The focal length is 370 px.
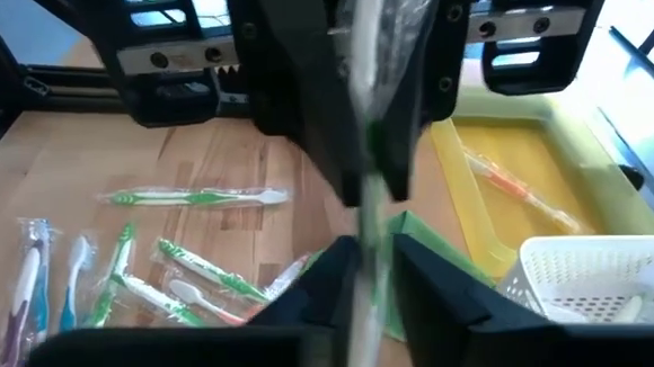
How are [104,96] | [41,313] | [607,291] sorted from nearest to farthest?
[41,313]
[607,291]
[104,96]

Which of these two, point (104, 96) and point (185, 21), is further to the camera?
point (104, 96)

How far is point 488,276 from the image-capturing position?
1.176 ft

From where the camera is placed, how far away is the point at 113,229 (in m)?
0.374

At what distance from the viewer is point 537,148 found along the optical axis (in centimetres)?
50.1

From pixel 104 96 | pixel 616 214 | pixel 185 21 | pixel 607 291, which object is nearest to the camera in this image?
pixel 185 21

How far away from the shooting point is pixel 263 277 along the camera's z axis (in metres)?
0.353

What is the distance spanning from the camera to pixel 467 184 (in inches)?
15.07

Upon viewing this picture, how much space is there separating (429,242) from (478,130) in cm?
22.8

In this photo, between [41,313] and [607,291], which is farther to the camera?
[607,291]

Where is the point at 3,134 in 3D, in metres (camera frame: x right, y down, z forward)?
(-0.381, -0.058, 0.446)

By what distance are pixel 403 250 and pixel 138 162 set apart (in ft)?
1.371

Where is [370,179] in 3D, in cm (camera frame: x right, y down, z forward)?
(1.2, -0.1, 10.3)

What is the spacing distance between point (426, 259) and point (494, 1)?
10.3 centimetres

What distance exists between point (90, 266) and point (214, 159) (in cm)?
16.9

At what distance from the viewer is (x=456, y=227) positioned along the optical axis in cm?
40.7

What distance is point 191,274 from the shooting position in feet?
1.133

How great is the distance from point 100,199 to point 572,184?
55.7cm

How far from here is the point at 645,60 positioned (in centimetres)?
240.9

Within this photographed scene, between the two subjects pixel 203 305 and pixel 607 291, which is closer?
pixel 203 305

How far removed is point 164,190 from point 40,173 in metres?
0.137

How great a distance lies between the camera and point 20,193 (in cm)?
39.5

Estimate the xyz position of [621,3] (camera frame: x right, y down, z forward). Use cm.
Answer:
(249.5, -152.2, 296.3)
